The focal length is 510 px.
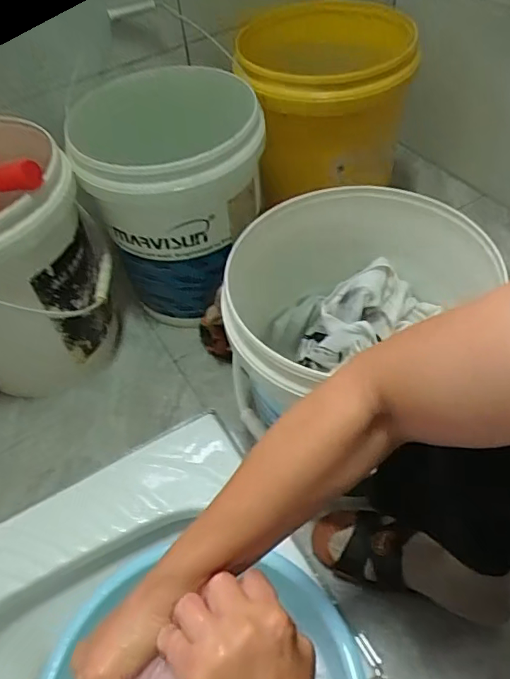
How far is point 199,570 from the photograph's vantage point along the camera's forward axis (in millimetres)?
346

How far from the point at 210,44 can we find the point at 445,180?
69.3cm

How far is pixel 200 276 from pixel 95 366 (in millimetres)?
234

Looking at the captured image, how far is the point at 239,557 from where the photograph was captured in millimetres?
352

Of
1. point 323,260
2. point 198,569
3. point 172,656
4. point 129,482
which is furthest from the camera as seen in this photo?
point 129,482

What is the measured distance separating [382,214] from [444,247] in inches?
3.53

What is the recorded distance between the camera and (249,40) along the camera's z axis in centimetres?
101.6

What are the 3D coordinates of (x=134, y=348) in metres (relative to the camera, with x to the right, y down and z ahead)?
(-0.212, 0.016, 0.903)

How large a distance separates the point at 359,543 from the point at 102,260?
0.592 m

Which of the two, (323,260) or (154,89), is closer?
(323,260)

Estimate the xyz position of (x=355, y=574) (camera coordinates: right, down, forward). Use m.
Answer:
(0.127, 0.297, 0.647)

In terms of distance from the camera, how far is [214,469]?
78.2 centimetres

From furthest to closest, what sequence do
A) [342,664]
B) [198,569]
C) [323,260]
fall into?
1. [323,260]
2. [342,664]
3. [198,569]

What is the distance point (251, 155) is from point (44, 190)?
276 mm

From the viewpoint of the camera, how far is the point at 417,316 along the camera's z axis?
0.681 m

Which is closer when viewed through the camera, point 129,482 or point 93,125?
point 129,482

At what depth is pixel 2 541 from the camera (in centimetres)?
71.9

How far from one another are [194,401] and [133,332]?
18.5 centimetres

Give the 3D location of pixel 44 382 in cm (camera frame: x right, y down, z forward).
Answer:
(-35.0, 7.2, 85.0)

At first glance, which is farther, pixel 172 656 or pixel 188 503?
pixel 188 503

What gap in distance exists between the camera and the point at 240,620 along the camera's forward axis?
0.308 m

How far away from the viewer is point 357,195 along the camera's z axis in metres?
0.631

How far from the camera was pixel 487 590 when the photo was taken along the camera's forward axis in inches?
22.68
